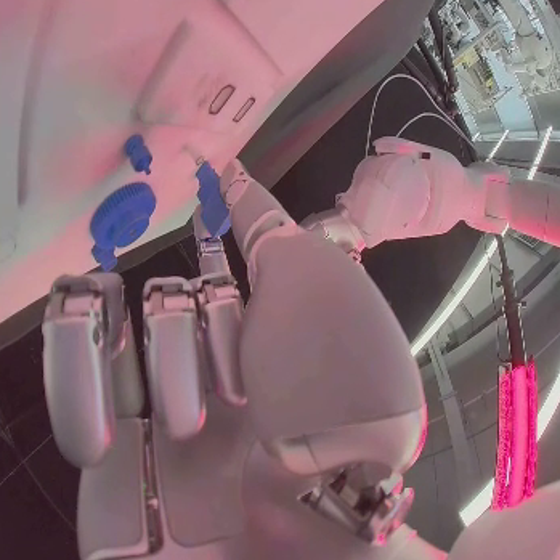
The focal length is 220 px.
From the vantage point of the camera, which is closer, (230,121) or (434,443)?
(230,121)

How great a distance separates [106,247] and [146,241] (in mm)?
118

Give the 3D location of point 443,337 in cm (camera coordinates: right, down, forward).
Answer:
(239.9, 72.3, 266.1)

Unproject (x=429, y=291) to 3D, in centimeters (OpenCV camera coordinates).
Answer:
(90.6, 7.2, 115.0)

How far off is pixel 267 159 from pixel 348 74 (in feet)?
0.640

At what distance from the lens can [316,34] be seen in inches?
5.33

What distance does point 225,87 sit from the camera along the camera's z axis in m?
0.122

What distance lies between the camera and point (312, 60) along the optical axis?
0.171 metres

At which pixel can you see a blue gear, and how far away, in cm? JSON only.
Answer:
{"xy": [124, 222], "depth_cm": 14.1}

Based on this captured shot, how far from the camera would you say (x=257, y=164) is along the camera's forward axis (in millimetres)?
372

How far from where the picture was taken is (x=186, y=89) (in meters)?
0.099

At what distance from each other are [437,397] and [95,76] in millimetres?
3355

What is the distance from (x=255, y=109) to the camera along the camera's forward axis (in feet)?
0.591

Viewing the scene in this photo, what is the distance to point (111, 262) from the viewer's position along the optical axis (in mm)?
165

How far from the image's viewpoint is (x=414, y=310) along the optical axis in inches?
45.86

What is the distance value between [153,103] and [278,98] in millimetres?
159

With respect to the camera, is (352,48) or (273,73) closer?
(273,73)

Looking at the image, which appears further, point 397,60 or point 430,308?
point 430,308
